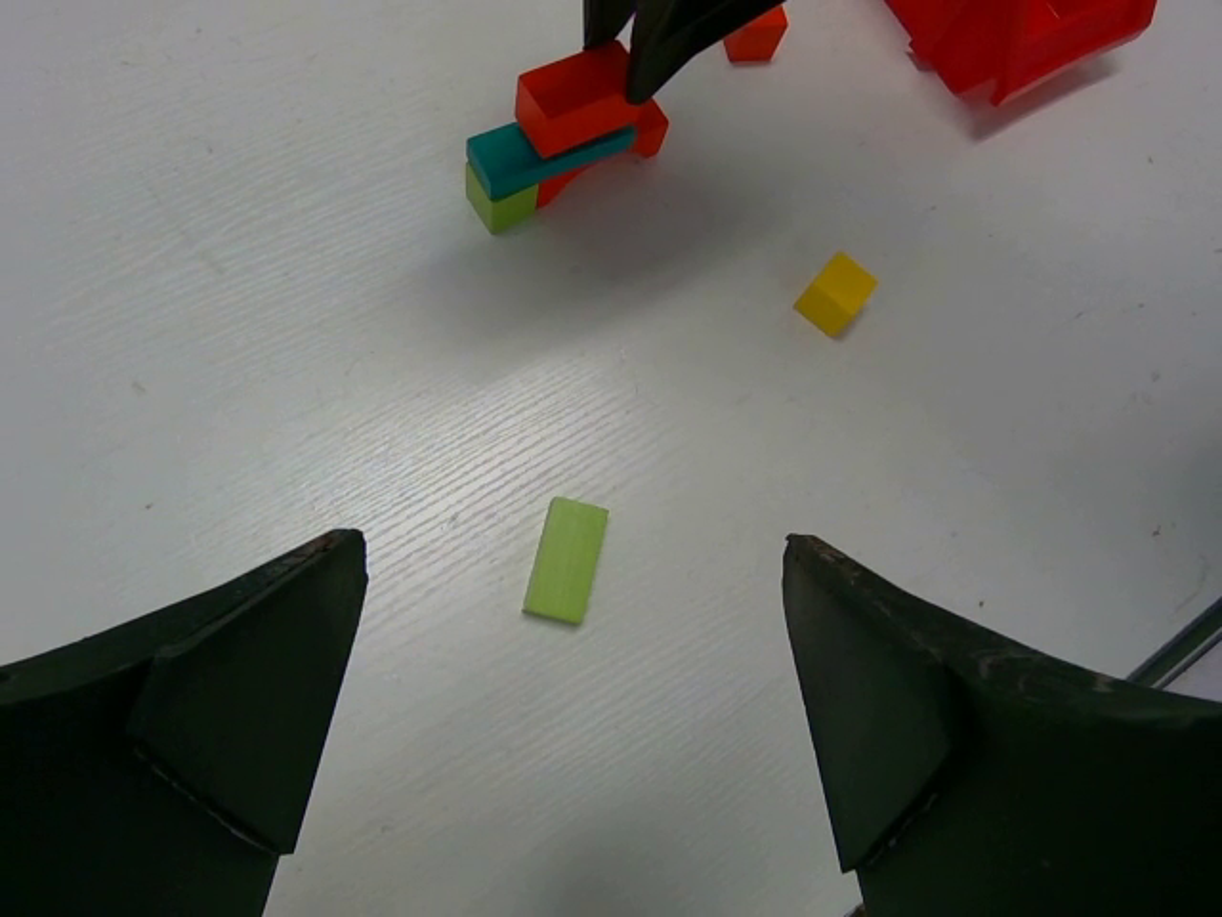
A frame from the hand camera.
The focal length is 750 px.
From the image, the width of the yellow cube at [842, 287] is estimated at 3.4 cm.
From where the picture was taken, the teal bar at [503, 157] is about 32.9 cm away.
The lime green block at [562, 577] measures 2.5 cm across.
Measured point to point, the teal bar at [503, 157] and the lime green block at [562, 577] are 18.5 cm apart.
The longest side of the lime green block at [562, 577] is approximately 5.0 cm.
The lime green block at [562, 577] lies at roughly 31.3 cm from the camera.
